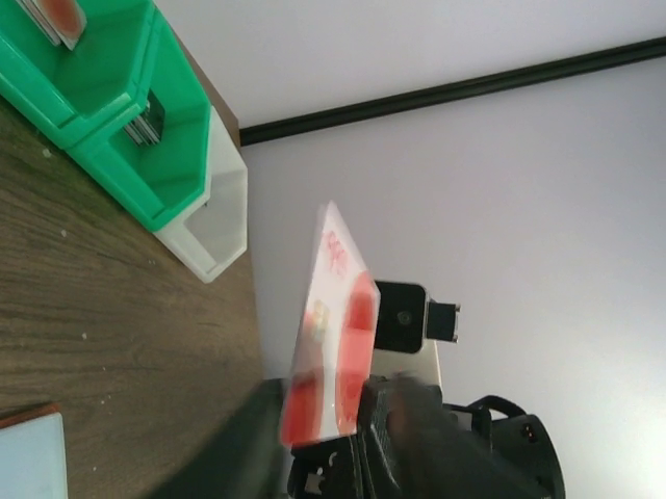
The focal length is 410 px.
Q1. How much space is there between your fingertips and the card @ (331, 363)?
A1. 1.9 cm.

